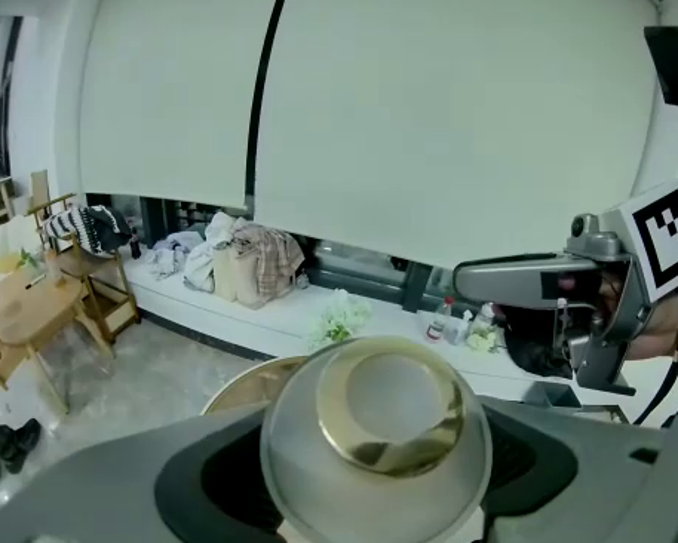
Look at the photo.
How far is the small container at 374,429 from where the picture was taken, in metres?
0.065
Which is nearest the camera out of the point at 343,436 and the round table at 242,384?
point at 343,436
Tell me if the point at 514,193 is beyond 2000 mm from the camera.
No.
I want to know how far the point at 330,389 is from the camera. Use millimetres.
77
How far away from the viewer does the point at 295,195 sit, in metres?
0.968
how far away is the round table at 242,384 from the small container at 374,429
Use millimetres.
675
